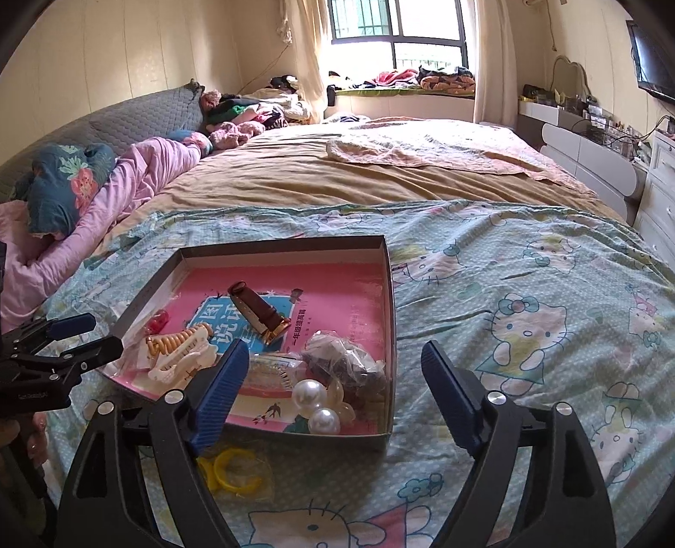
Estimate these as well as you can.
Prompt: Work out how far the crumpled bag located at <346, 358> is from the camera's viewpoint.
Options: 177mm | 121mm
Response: 177mm

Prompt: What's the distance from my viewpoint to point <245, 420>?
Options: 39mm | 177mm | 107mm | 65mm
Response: 177mm

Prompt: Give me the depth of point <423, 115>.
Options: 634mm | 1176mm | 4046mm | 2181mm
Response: 2181mm

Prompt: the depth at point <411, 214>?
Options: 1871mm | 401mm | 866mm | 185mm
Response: 401mm

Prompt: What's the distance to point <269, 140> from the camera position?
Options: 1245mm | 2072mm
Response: 1245mm

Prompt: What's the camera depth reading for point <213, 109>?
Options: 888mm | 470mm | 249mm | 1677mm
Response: 1677mm

